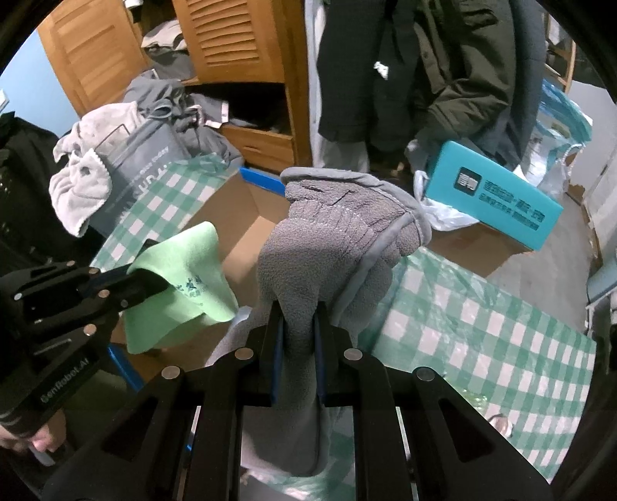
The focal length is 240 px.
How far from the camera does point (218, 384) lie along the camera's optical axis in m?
0.061

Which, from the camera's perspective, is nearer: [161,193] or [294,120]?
[161,193]

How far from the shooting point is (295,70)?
0.550 meters

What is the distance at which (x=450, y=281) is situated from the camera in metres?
0.299

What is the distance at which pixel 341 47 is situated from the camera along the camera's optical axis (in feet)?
1.149

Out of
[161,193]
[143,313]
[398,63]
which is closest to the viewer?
[143,313]

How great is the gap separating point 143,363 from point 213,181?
1.201 feet

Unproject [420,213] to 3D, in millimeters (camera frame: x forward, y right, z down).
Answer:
(113, 64, -19)

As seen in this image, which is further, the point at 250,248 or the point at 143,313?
the point at 250,248

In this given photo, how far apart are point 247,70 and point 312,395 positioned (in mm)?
783

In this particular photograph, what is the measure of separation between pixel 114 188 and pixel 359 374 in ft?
2.015

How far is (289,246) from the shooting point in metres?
0.117

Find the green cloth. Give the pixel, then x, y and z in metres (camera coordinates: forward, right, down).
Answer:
(181, 285), at (0.138, -0.075, 0.023)

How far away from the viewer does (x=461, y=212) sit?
16.46 inches

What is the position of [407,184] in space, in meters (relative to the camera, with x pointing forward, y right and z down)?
(0.675, 0.341, -0.203)

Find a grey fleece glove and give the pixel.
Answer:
(332, 239)

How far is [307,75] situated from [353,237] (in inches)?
28.22

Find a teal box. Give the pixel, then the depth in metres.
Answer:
(498, 204), 0.362 metres

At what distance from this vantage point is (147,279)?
121mm

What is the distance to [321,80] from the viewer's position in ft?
1.432
